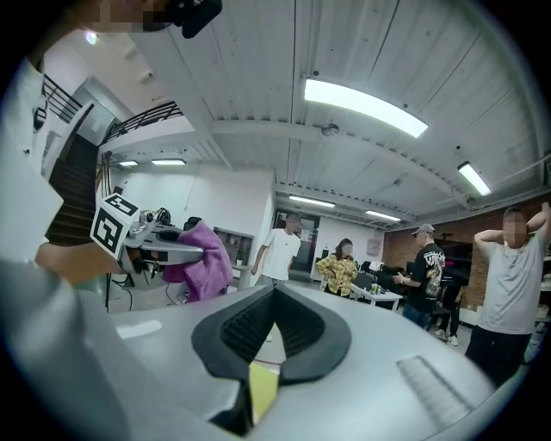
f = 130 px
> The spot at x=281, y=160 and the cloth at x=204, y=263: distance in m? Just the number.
2.58
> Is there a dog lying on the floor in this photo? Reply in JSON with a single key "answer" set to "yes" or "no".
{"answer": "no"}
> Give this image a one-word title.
Workspace
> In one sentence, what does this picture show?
A fisheye view past a dark gripper shows several people standing in a bright indoor workspace with a white ceiling, a brick wall, a staircase and a purple cloth draped over something on the left.
